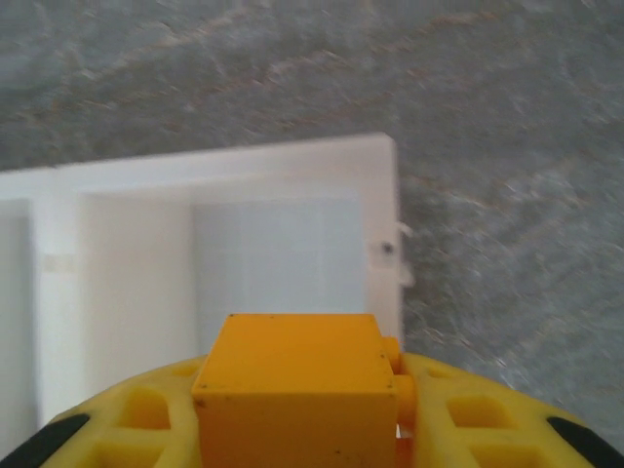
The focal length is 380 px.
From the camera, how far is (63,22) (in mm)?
233

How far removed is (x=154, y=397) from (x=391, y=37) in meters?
0.18

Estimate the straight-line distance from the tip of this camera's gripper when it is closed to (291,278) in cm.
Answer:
10.4

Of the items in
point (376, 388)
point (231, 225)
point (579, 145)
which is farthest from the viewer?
point (231, 225)

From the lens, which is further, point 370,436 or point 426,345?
point 426,345

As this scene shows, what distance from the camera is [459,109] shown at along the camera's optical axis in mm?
179

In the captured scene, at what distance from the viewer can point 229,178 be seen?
12.1cm

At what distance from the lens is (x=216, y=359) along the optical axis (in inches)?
2.78

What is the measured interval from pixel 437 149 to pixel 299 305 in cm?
10.2

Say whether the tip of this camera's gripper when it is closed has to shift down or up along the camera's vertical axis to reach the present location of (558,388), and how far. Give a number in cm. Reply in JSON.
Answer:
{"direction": "down", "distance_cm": 3.6}

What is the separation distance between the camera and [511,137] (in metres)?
0.17

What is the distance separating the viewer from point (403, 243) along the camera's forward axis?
18.5cm

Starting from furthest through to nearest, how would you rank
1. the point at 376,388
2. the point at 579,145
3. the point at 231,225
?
the point at 231,225 → the point at 579,145 → the point at 376,388

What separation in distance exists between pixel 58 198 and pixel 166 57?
118 mm

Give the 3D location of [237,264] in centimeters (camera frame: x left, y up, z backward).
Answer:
(4.2, -1.8, -20.2)

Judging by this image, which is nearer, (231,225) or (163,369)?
(163,369)

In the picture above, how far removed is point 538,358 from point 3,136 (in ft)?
1.10

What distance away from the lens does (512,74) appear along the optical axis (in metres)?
0.17

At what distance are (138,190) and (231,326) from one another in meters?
0.07

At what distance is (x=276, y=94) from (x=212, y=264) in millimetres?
97

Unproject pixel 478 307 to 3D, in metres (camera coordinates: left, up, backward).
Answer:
(-0.076, -0.036, -0.177)

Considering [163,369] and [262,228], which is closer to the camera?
[163,369]

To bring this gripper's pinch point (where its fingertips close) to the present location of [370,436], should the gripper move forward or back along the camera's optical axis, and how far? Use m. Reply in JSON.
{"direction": "back", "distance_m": 0.027}

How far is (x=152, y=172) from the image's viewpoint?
12.6cm

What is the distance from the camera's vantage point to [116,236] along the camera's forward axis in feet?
0.49

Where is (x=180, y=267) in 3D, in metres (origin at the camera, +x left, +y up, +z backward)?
(0.069, -0.019, -0.195)

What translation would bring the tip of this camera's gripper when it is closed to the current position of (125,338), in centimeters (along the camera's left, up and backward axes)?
(7.7, -0.8, -6.0)
